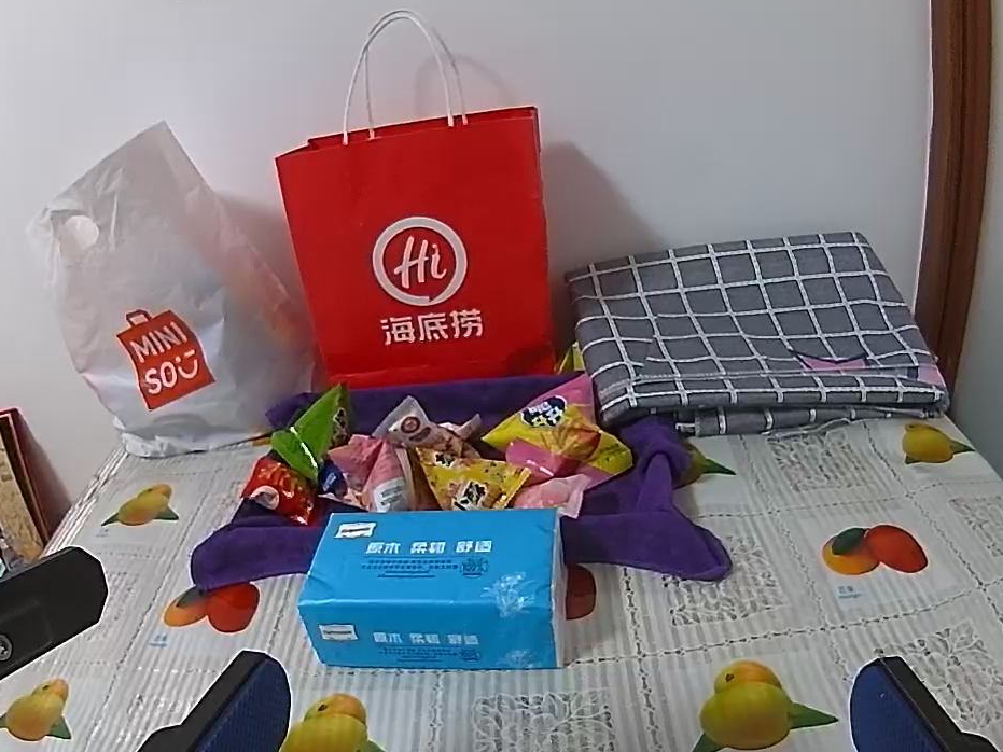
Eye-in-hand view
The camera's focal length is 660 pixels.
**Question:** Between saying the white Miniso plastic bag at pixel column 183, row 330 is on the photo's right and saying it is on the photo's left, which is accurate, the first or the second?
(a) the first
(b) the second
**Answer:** (b)

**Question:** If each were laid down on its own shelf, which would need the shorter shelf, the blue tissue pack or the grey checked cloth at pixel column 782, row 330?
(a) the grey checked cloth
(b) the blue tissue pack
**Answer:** (b)

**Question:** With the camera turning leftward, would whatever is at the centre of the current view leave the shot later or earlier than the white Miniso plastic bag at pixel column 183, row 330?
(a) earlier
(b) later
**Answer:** (a)

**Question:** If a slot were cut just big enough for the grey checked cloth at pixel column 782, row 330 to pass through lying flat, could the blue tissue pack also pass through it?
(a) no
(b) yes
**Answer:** (b)

